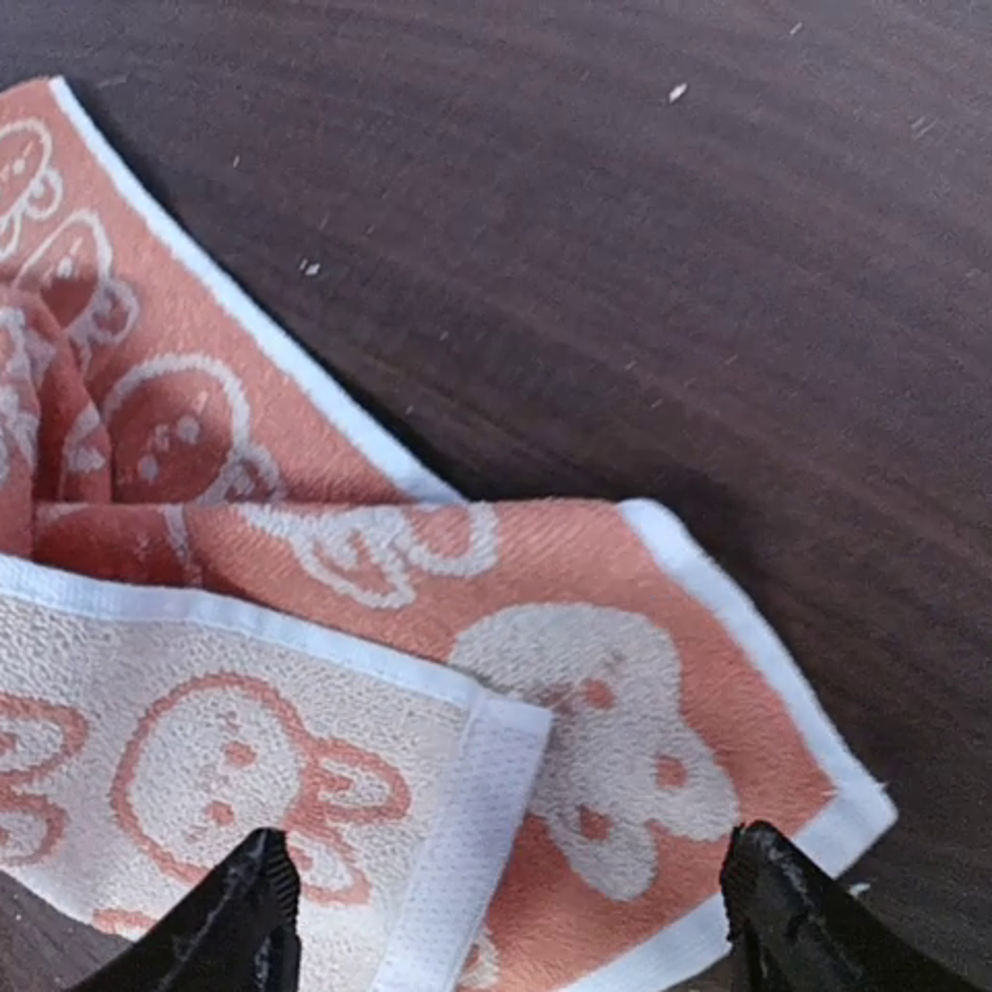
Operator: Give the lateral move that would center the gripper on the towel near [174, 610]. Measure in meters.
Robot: left 0.066 m
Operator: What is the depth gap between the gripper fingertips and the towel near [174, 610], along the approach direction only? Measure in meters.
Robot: 0.044 m
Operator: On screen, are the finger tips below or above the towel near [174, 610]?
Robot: below
